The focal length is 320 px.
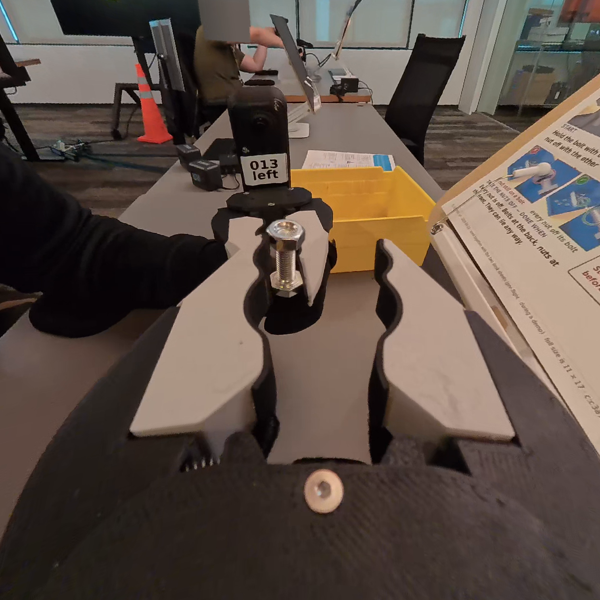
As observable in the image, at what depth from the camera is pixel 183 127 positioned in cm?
215.9

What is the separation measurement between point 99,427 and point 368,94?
203.2 cm

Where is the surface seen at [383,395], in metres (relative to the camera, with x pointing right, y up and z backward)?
(0.019, -0.021, -0.073)

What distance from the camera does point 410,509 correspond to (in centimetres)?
5.0

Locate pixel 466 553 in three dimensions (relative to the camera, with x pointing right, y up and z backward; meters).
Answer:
(0.023, -0.034, -0.045)

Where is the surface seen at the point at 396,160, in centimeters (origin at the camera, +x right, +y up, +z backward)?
(31.5, 45.6, -96.6)

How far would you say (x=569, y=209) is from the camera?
0.652 feet

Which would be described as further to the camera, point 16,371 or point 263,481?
point 16,371

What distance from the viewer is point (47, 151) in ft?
10.341

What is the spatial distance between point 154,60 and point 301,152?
3.649 m

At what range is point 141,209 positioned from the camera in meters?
0.711

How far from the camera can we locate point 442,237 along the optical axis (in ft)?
0.823

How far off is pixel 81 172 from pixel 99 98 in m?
2.497

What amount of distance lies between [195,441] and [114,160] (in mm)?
3682

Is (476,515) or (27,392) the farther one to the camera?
(27,392)

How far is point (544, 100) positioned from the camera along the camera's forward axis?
3.868 metres

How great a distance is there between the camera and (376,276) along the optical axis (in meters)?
0.125

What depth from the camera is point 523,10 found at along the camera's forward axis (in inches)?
134.25

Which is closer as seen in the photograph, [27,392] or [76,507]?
[76,507]

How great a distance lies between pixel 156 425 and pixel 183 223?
655 mm

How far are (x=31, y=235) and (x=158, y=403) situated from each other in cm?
43.4
